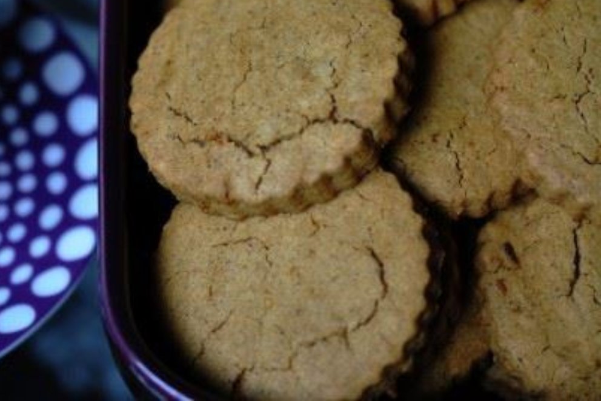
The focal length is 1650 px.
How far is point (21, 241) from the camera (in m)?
0.419
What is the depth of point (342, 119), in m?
0.345
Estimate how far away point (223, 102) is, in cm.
35.6
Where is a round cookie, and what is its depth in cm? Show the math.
Location: (271, 88)
Edge pixels: (149, 162), (391, 14)
Apparent size = √((391 − 149)² + (162 − 14)²) = 284 px
Physical size ≈ 6.1 cm
Distance = focal length × physical size ÷ apparent size = 1650 × 6.1 ÷ 284 = 35.4 cm
